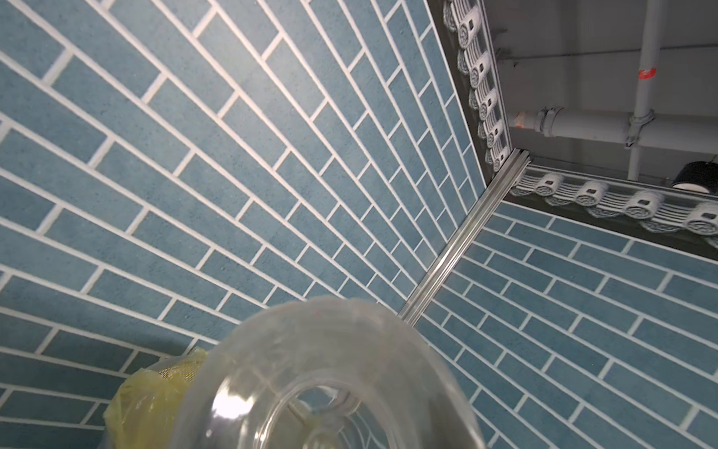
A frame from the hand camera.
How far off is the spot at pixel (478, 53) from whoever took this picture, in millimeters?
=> 591 mm or so.
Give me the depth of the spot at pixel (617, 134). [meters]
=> Maybe 2.051 m.
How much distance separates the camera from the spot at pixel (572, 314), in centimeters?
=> I'd estimate 59.5 cm.
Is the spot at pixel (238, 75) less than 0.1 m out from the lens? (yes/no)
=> no
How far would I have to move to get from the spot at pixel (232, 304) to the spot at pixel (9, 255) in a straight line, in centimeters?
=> Close to 25.0 cm.
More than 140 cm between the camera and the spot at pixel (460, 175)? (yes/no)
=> no
